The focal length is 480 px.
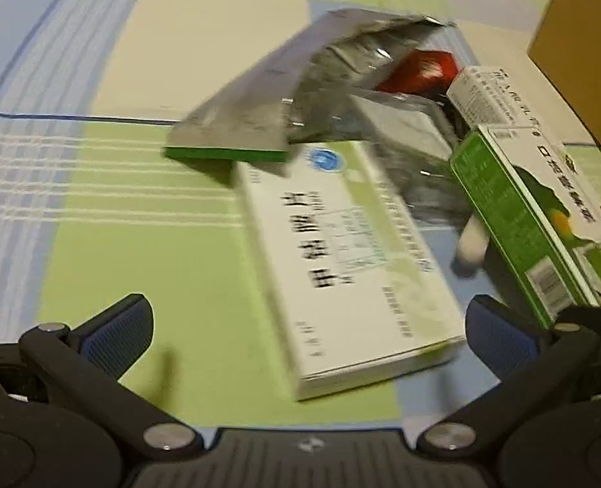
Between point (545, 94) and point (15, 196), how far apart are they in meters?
0.383

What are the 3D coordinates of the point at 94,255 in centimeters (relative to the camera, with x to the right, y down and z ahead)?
(-9.0, 0.7, 19.8)

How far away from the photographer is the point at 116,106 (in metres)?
0.256

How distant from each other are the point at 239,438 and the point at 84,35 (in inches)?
12.55

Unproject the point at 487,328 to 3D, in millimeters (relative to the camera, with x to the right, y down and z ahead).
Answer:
(49, 23, 120)

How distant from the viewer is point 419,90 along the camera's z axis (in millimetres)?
297

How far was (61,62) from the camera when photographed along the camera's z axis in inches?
10.67

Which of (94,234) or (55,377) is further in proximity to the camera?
(94,234)

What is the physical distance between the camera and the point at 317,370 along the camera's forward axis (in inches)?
6.29

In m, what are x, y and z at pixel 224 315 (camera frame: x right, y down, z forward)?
(-0.031, 0.029, 0.194)

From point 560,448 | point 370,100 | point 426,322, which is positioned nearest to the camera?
point 560,448

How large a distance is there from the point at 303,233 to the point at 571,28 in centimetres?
30.1

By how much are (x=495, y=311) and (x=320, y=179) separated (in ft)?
0.383

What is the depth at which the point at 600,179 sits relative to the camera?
293mm

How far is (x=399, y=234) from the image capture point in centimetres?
20.4

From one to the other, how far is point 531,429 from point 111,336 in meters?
0.094

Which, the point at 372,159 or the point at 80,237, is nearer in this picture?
the point at 80,237

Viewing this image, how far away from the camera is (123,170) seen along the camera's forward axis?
0.752 feet

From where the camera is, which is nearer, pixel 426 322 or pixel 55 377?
pixel 55 377

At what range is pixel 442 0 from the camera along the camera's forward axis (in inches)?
16.51

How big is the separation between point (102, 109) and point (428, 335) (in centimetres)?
21.1

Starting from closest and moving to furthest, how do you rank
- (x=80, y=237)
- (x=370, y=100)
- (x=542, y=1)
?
(x=80, y=237)
(x=370, y=100)
(x=542, y=1)

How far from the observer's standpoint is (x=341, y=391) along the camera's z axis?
181 mm
